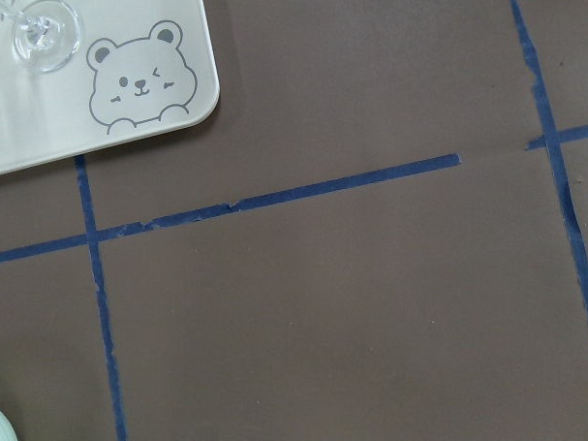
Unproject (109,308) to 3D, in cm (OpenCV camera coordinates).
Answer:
(-16.3, 7.8, 39.8)

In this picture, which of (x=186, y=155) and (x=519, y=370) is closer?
(x=519, y=370)

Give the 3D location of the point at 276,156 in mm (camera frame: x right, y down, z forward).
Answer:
(-15, -55, 386)

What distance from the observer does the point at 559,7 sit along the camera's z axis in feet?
1.19

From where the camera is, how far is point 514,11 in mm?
367

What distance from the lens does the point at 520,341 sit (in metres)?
0.35

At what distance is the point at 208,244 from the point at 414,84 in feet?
0.72

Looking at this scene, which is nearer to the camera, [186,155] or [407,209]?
[407,209]

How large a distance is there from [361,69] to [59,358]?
36.9cm

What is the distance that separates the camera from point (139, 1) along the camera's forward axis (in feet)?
1.34

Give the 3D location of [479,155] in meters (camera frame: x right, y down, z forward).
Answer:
(0.150, -0.053, 0.364)

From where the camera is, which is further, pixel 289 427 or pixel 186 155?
pixel 186 155

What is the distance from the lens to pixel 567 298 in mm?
350

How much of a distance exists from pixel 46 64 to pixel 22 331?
249 millimetres

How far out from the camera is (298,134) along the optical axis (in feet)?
1.26

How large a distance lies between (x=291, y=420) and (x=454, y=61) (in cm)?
32.6

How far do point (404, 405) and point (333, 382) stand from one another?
0.06 meters

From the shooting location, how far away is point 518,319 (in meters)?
0.35

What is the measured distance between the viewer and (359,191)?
1.231ft

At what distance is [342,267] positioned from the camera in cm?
37.4

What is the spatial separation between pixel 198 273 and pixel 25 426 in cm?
21.1
